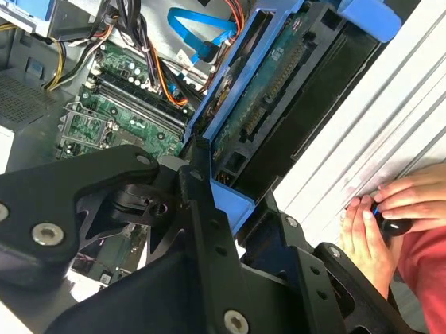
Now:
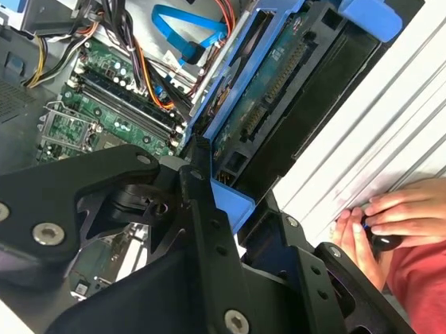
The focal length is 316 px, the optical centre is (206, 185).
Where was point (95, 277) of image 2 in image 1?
[117, 268]
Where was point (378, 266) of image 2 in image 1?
[389, 251]
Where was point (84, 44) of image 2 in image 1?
[100, 47]
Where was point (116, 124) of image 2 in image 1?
[131, 122]
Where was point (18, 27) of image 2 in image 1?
[45, 34]
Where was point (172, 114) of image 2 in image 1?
[185, 111]
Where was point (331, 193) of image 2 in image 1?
[340, 182]
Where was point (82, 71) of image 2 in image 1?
[99, 72]
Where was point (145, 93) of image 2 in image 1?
[159, 91]
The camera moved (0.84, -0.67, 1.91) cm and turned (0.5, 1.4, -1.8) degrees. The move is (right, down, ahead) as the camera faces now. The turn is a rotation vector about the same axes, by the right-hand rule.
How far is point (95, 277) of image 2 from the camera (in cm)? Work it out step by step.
Match in image 1: (117, 268)
Lens distortion: small
Without the rotation = (117, 268) rotated by (-0.5, -1.4, 1.8) degrees = (106, 269)
Parallax in x = 106 − 95 = 11 px
Pixels from centre = 106 − 206 = -100 px
Depth = (focal length × move right − pixels from centre × move ahead) / parallax = (316 × 0.84 − (-100) × 1.91) / 11 = (265.44 − (-191)) / 11 = 456.44 / 11 = 41.5 cm
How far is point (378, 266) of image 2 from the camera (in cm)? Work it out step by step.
Match in image 1: (389, 251)
Lens distortion: small
Without the rotation = (389, 251) rotated by (-0.5, -1.4, 1.8) degrees = (377, 258)
Parallax in y = 258 − 266 = -8 px, too small to triangulate
Depth ≈ 48.8 cm
